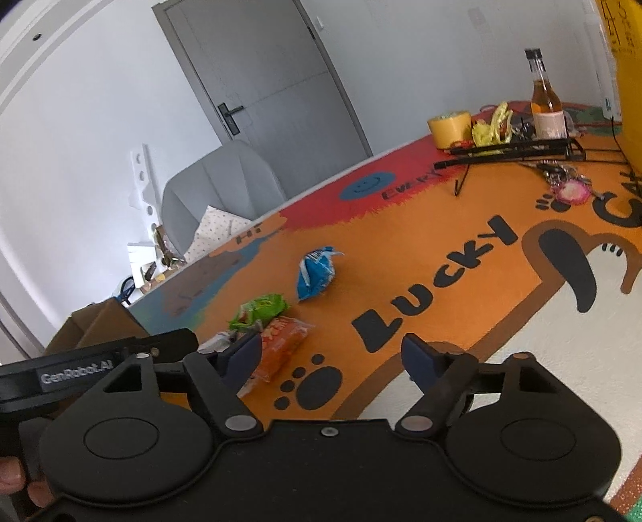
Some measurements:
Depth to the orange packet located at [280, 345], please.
Depth: 21.2 cm.
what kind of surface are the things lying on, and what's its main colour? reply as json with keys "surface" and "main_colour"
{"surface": "painted tabletop", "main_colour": "orange"}
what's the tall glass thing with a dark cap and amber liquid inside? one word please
bottle
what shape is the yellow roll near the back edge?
it's a short cylinder.
